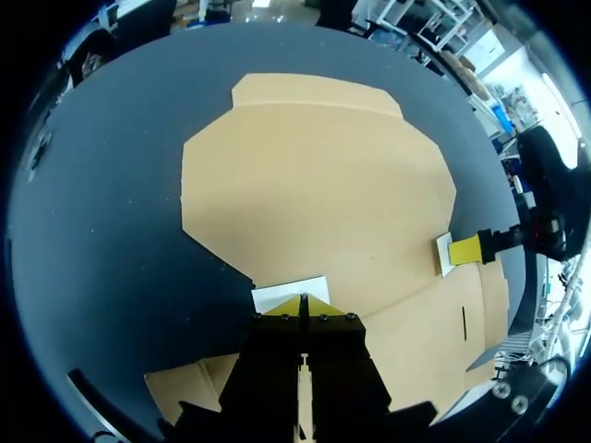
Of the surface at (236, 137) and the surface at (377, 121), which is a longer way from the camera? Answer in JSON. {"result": "surface at (377, 121)"}
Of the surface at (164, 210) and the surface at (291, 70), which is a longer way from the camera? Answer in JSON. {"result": "surface at (291, 70)"}
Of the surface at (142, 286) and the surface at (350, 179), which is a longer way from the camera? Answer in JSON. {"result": "surface at (350, 179)"}
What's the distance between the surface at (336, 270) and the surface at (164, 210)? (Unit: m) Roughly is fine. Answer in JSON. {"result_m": 0.12}
